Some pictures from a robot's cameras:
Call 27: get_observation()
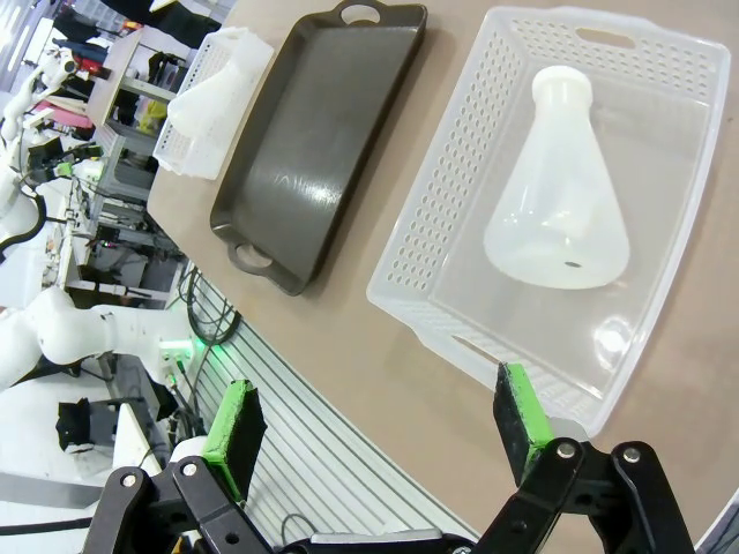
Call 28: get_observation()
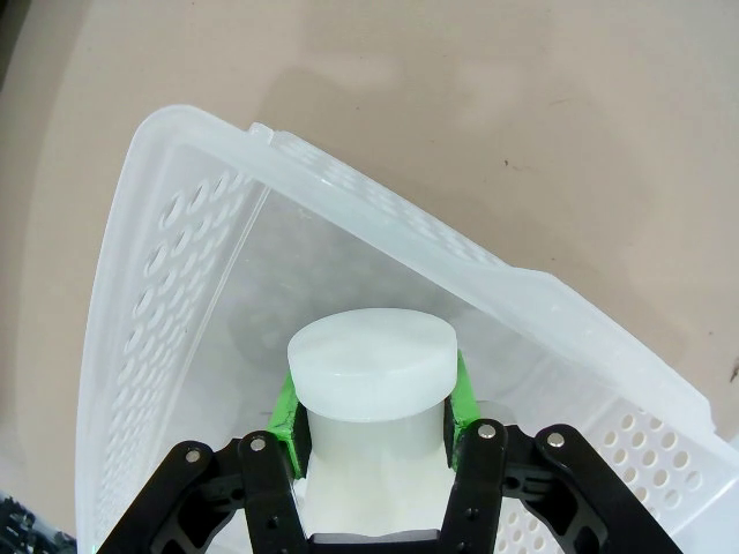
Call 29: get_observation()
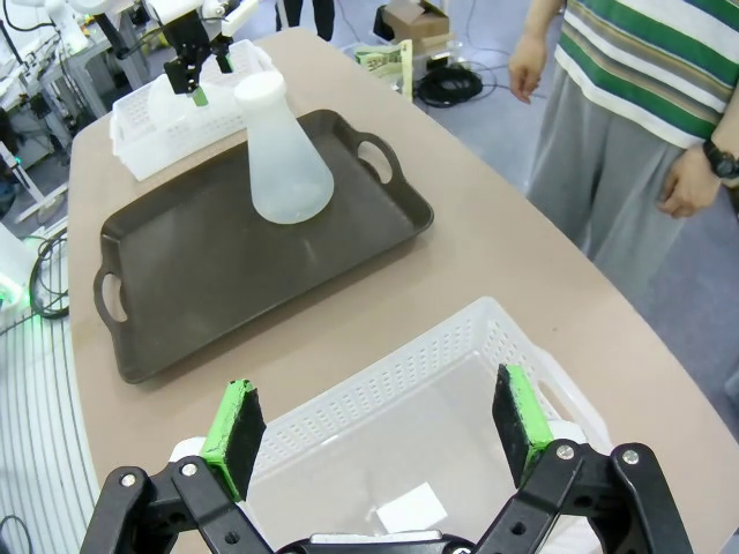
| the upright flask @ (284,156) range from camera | 428 mm |
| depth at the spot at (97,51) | 1601 mm |
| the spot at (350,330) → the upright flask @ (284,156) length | 198 mm |
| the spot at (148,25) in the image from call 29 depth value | 3220 mm |
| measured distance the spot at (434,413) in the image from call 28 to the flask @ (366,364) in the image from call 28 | 27 mm |
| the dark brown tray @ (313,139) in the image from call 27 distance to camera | 541 mm |
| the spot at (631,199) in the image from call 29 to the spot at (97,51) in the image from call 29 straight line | 2383 mm |
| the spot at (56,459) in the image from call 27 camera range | 2208 mm |
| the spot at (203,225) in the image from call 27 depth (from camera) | 715 mm |
